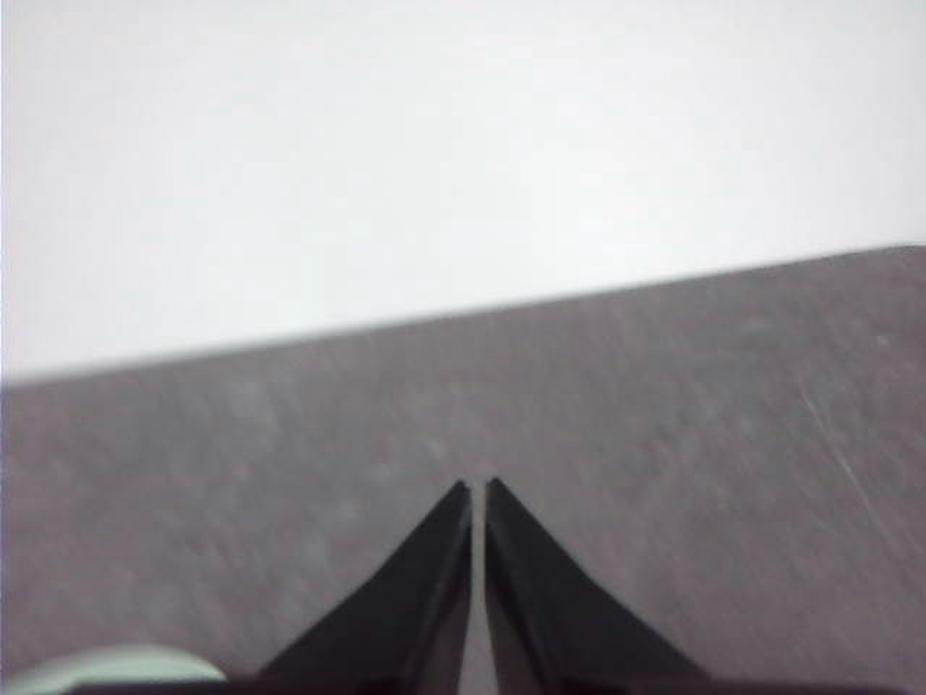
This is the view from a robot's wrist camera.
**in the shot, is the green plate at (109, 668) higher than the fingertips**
no

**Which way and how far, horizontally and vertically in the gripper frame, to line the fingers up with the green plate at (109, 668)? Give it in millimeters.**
183 mm to the left; 196 mm down

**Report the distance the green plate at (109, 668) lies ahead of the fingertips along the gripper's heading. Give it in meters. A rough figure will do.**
around 0.14 m

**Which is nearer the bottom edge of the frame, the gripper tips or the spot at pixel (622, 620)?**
the spot at pixel (622, 620)

